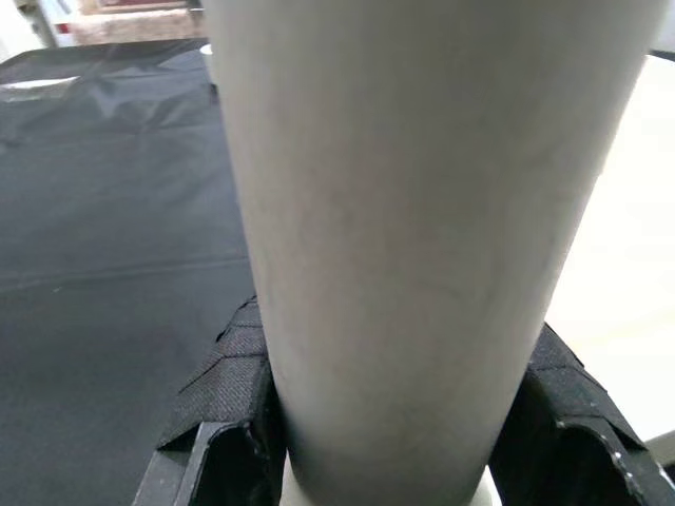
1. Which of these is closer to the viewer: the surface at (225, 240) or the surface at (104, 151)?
The surface at (225, 240).
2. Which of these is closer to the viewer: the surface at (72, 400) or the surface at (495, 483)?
The surface at (495, 483).
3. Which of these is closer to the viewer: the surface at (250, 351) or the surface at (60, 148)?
The surface at (250, 351).
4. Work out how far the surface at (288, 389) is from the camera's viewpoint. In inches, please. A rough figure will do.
About 2 in.
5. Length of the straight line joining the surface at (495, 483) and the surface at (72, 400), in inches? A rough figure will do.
It's about 8 in.
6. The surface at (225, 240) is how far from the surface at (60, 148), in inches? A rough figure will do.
roughly 11 in
